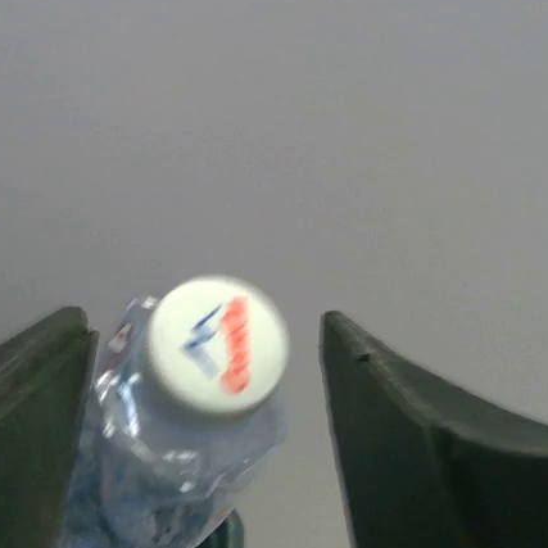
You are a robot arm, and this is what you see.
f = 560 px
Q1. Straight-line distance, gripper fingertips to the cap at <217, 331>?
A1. Distance is 31 mm.

